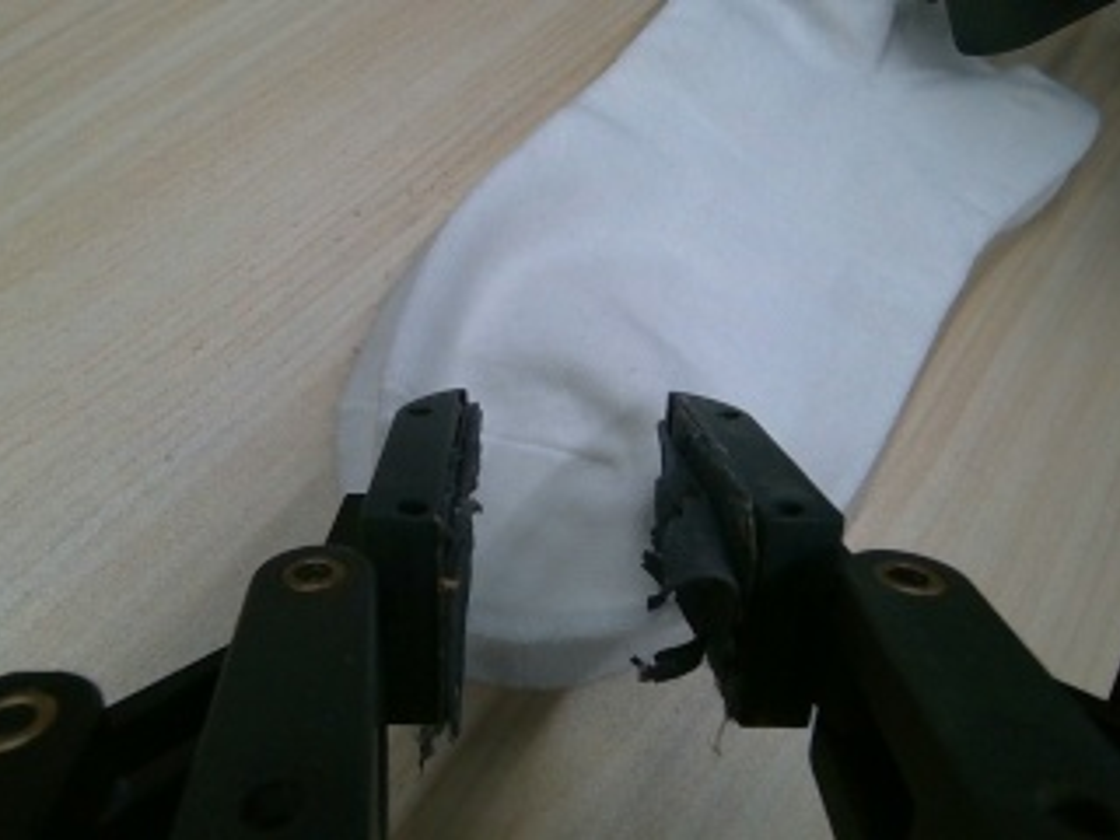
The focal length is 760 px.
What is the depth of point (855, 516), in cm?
13.2
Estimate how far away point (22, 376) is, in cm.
11.7
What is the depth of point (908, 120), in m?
0.173
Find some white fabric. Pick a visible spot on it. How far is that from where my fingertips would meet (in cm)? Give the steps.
Where the fingertips would meet: pixel (569, 470), depth ≈ 11.4 cm
White fabric: pixel (719, 243), depth ≈ 14.8 cm
Ahead = object depth − fingertip depth = 14.8 − 11.4 = 3.4 cm
Right of the fingertips ≈ 3.2 cm
Down from the fingertips ≈ -4.2 cm
Distance = √(ahead² + right² + down²) = √(3.4² + 3.2² + (-4.2)²) = 6.3 cm
